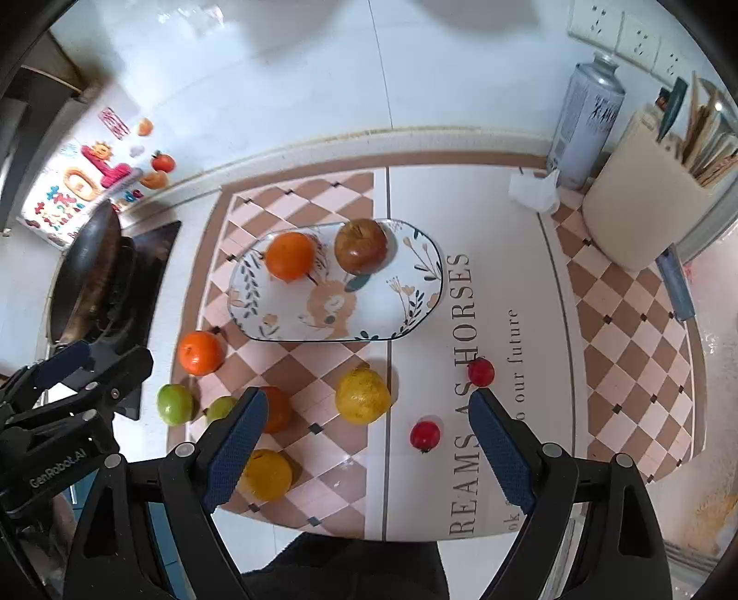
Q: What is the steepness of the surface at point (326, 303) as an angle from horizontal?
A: Around 2°.
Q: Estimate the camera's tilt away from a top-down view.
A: Around 24°.
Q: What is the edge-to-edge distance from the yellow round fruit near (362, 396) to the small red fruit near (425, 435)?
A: Around 3 centimetres.
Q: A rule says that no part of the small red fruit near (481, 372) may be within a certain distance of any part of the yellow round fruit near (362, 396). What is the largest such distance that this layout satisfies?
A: Around 9 centimetres.
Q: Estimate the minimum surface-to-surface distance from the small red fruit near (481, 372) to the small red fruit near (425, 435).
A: Around 6 centimetres.
